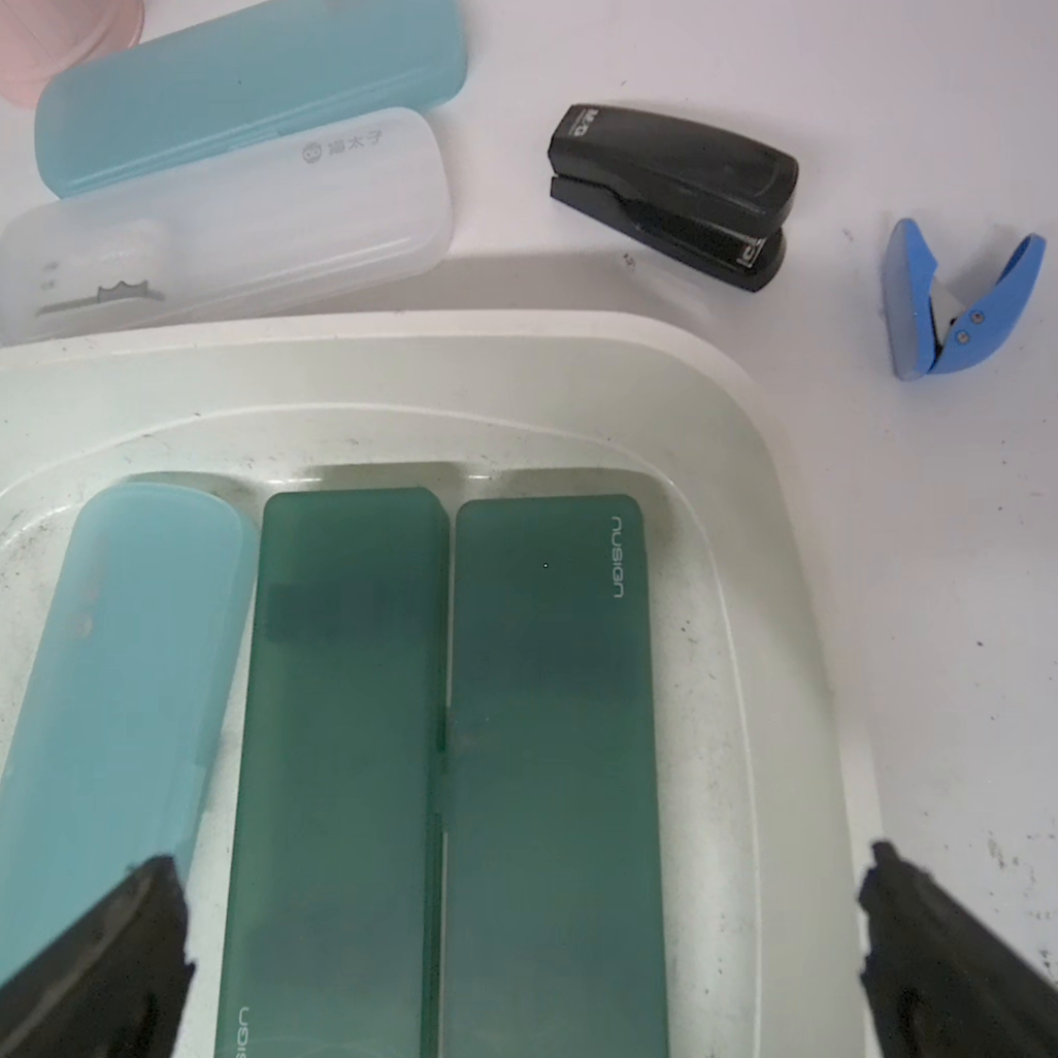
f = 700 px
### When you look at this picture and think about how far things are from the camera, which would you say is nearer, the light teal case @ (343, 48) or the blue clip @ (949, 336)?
blue clip

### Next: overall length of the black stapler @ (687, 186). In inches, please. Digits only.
4.0

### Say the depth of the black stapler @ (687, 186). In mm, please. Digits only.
267

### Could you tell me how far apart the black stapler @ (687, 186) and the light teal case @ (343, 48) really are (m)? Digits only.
0.195

